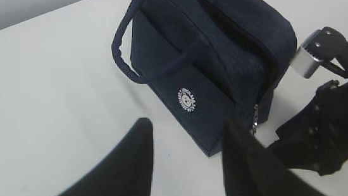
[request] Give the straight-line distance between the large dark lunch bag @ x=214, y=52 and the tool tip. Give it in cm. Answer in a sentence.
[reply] The large dark lunch bag @ x=214, y=52 is located 21.9 centimetres from the end effector's fingertips.
